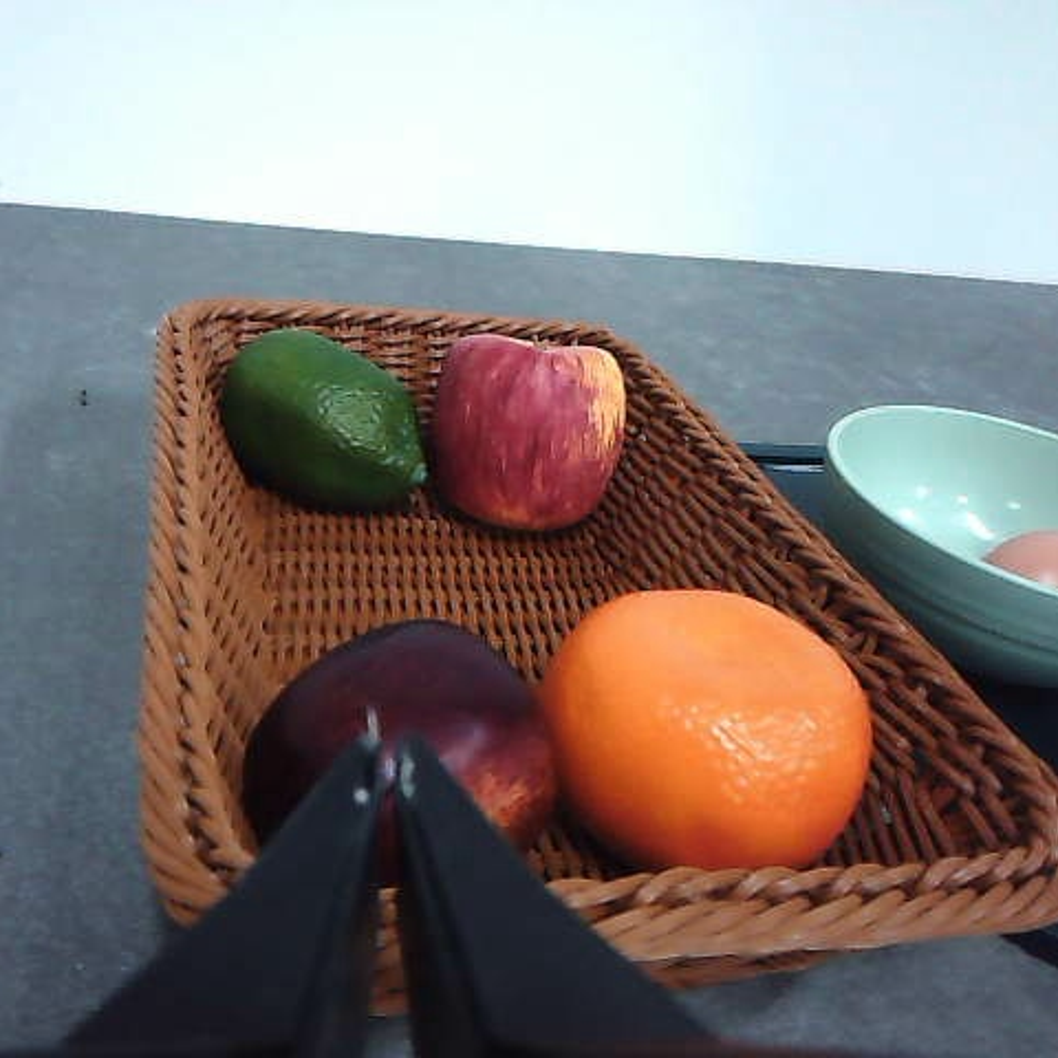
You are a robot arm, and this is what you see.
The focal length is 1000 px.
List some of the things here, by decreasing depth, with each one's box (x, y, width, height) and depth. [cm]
green avocado: [220, 328, 208, 181]; 34.7 cm
red apple: [432, 335, 194, 196]; 34.0 cm
orange fruit: [540, 591, 333, 277]; 21.8 cm
dark red apple: [242, 619, 316, 265]; 21.2 cm

